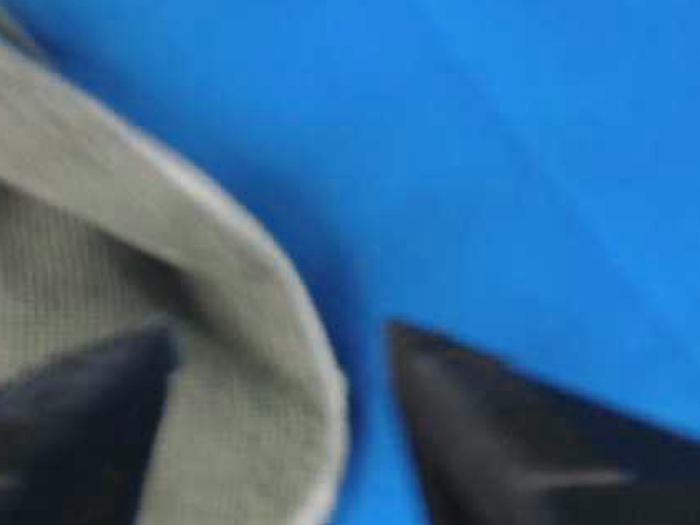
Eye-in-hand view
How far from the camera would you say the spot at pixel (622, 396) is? Somewhere near 248 mm.
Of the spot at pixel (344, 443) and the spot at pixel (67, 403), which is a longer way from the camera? Probably the spot at pixel (344, 443).
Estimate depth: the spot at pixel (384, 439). Estimated at 246 mm.
